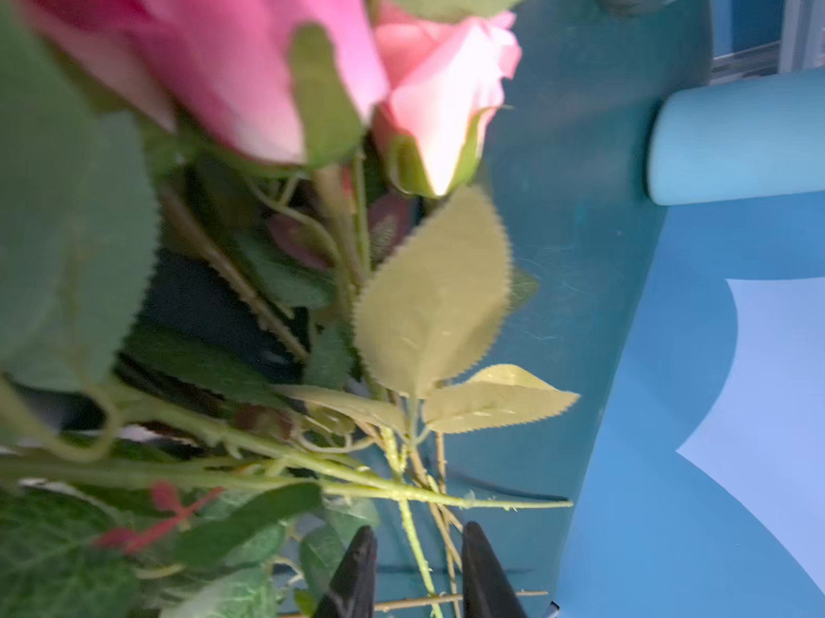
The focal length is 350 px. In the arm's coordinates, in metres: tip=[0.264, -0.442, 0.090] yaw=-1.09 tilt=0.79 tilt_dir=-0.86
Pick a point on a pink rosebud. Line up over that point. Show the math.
Pink rosebud: at (447, 64)
Spot straight below the gripper: (294, 417)
Gap right in the picture ≈ 0.035 m
Gap up in the picture ≈ 0.114 m
Picture right, in the arm's axes = (cos(yaw), sin(yaw)) = (cos(-1.09), sin(-1.09)) = (0.462, -0.887)
Picture up, in the arm's axes = (-sin(yaw), cos(yaw)) = (0.887, 0.462)
Move = gap right · picture right + gap up · picture up = 0.035 · (0.462, -0.887) + 0.114 · (0.887, 0.462) = (0.117, 0.022) m
New position = tip + move = (0.264, -0.442) + (0.117, 0.022) = (0.381, -0.420) m
Distance to move = √(0.117² + 0.022²) = 0.119 m
Lined up to begin with (within 0.02 m)? 0.119 ≥ 0.02, so no
